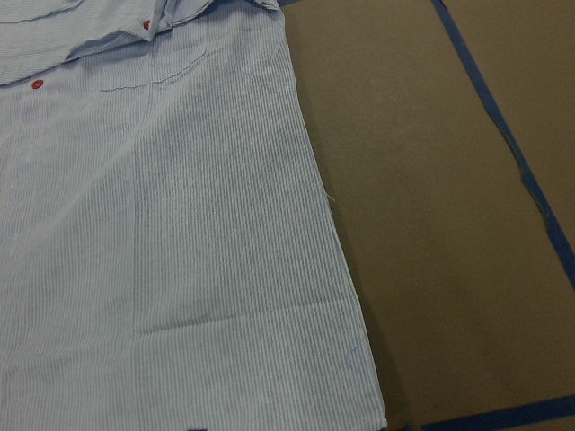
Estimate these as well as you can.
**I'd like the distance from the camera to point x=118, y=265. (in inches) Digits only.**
12.8

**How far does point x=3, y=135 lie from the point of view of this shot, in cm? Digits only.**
41.1

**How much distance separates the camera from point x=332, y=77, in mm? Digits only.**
366

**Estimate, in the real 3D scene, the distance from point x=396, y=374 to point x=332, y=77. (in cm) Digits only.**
24.7

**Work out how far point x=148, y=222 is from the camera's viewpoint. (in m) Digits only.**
0.336

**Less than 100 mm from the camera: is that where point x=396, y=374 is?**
No

